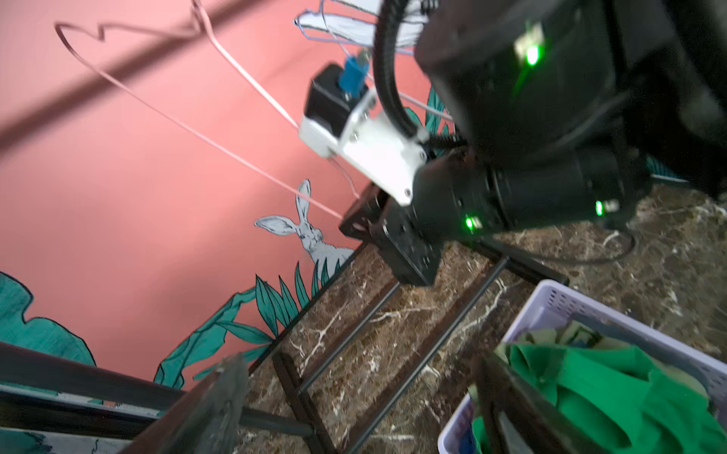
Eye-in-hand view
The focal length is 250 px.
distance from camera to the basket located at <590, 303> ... 43 centimeters
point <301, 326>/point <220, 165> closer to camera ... point <220, 165>
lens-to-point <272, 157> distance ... 58 centimeters
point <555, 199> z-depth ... 12 centimeters
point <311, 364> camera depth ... 63 centimeters
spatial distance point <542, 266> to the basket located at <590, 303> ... 12 centimeters
